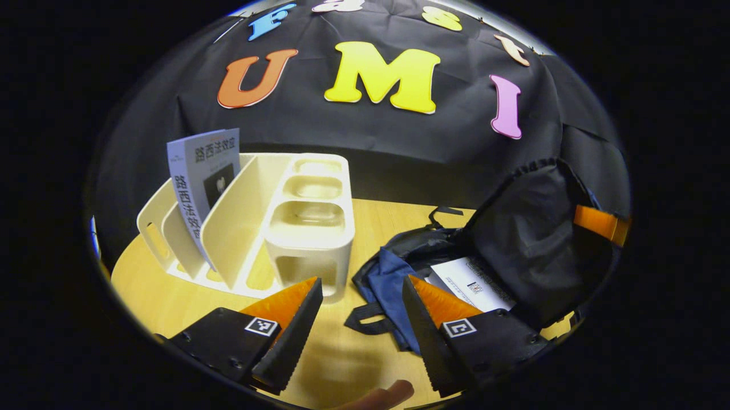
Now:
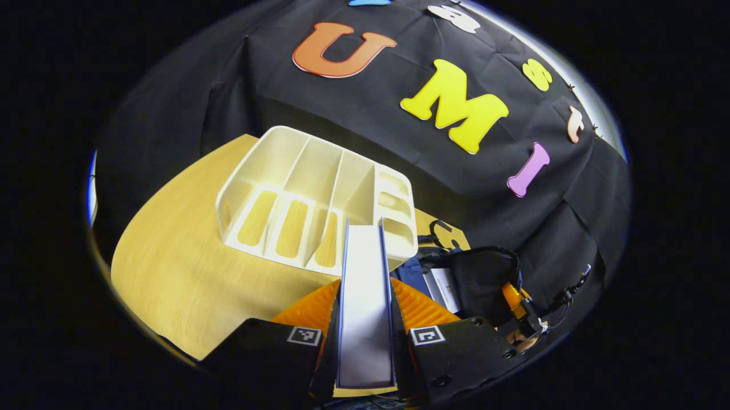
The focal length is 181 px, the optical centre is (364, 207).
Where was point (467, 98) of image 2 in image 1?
[387, 62]
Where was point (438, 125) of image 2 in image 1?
[374, 100]
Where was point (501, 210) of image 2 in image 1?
[509, 163]
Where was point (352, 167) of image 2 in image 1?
[275, 168]
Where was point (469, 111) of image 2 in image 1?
[397, 73]
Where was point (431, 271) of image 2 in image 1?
[434, 268]
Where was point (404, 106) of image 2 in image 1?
[330, 97]
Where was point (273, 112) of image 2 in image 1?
hidden
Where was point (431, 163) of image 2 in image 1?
[391, 142]
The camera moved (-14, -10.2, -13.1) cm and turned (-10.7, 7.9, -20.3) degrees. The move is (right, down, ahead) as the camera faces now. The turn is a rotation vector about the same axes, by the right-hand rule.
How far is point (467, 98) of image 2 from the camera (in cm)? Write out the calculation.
Same point in image 1: (387, 62)
Lens distortion: too large to triangulate
Depth ≈ 43.3 cm
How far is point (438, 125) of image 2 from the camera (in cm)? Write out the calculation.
Same point in image 1: (374, 100)
Lens distortion: too large to triangulate
Depth ≈ 52.1 cm
